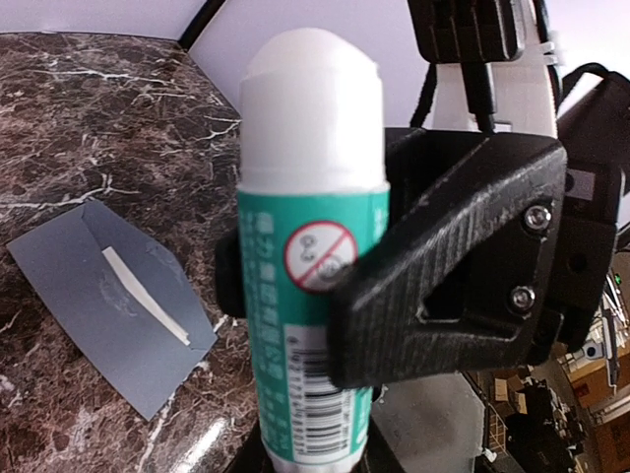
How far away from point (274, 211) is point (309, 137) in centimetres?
1.1

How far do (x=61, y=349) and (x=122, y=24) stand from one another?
0.684m

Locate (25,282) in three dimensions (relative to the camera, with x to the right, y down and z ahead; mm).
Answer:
(-265, 42, 240)

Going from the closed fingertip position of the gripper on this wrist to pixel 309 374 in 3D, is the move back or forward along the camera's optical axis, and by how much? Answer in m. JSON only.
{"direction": "back", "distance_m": 0.041}

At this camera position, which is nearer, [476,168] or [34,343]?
[476,168]

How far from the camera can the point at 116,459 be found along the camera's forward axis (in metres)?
0.216

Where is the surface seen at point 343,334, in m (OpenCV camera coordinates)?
(0.005, 0.013, 0.044)

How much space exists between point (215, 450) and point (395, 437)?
313 millimetres

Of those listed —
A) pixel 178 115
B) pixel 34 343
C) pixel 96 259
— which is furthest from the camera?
pixel 178 115

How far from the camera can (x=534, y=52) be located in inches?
3.32

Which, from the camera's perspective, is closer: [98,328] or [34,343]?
[34,343]

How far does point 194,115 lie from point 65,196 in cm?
32.9

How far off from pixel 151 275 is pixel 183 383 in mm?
124

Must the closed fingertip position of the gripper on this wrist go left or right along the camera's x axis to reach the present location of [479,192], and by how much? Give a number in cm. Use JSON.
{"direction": "right", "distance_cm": 2.9}

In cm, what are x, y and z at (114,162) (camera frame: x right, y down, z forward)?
(-25.7, -10.1, 39.5)

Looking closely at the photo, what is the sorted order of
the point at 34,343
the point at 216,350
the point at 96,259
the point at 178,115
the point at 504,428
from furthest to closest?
the point at 504,428, the point at 178,115, the point at 216,350, the point at 96,259, the point at 34,343

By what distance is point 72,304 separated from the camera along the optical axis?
0.866ft

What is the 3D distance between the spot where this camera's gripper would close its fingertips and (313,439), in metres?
0.041

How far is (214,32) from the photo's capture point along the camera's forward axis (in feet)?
2.417

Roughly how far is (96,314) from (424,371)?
318 mm

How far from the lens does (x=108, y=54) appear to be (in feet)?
1.613

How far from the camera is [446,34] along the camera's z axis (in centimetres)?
8.5

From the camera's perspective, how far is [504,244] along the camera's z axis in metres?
0.073

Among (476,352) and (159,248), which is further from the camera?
(159,248)

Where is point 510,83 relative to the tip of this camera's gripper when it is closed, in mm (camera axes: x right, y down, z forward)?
(68, -107, 1)

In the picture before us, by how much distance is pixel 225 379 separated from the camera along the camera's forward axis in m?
0.346

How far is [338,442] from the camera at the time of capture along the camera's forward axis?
0.057 meters
